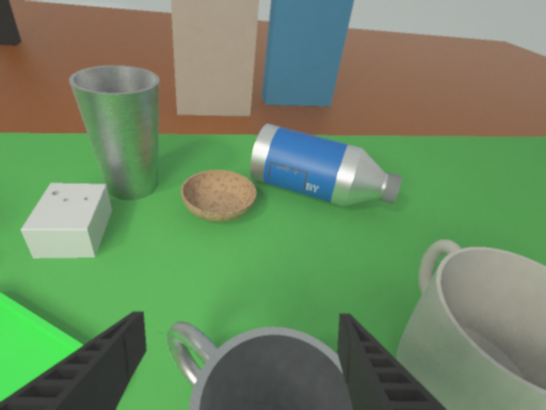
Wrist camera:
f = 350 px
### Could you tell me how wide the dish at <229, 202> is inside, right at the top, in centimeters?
6.9 cm.

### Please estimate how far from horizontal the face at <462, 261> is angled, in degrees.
90°.

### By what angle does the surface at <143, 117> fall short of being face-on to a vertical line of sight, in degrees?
84°.

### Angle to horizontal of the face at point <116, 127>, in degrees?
84°.

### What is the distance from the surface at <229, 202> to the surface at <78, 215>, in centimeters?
13.7 cm.

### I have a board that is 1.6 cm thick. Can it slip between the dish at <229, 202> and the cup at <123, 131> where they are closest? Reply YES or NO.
YES.

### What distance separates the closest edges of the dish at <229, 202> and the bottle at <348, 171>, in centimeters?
0.9 cm.

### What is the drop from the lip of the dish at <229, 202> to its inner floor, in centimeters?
1.8 cm.

